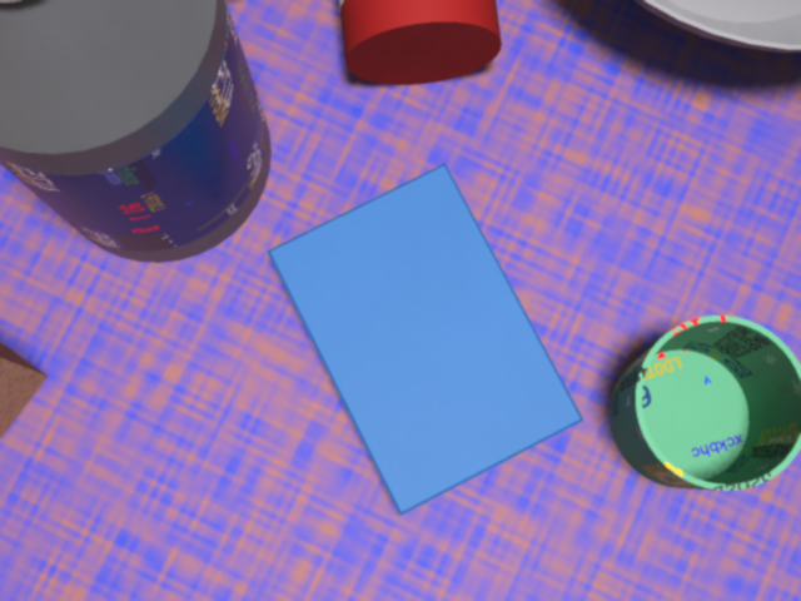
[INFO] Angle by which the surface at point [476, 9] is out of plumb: 49 degrees
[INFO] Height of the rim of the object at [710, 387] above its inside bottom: 0.041m
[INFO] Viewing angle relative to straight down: 10 degrees
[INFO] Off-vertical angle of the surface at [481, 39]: 0 degrees
